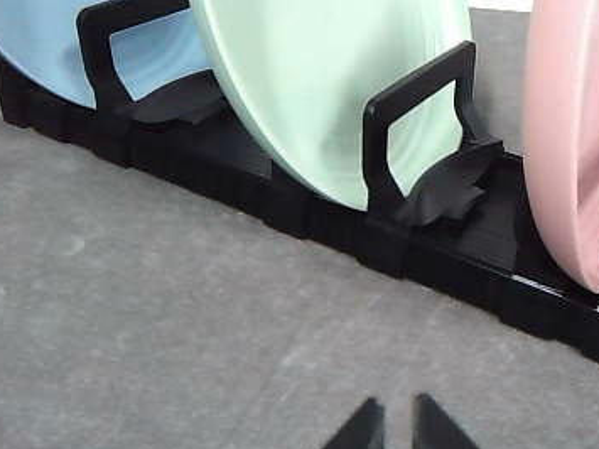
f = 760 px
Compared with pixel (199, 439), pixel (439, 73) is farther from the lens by 98mm.
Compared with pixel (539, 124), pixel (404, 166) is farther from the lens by 157mm.
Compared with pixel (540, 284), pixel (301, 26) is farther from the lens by 66mm.
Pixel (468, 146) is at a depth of 402mm.
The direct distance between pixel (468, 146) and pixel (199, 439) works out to 217mm.
